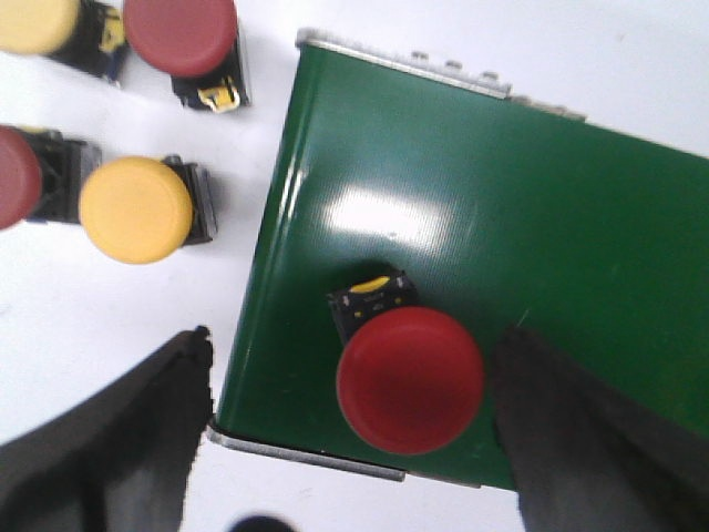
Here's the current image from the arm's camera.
### Tell me if the red button near (410,371) would slide into a 1 inch opening without touching the sides.
no

